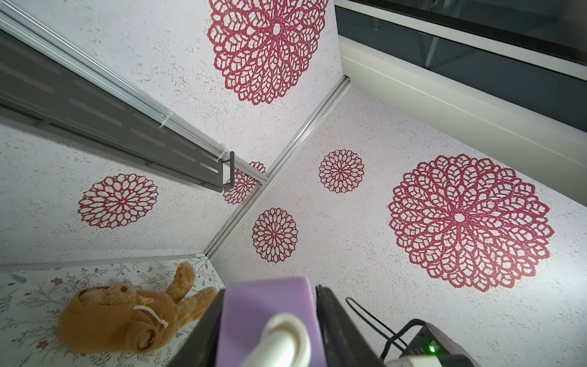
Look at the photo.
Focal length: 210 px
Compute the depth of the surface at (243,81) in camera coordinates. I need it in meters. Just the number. 0.548
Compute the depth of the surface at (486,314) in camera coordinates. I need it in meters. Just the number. 0.570
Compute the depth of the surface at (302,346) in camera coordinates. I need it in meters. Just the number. 0.063
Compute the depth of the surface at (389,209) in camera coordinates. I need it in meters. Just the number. 0.717
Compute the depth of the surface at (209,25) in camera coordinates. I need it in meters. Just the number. 0.417
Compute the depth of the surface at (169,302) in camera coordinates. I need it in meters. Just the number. 0.487
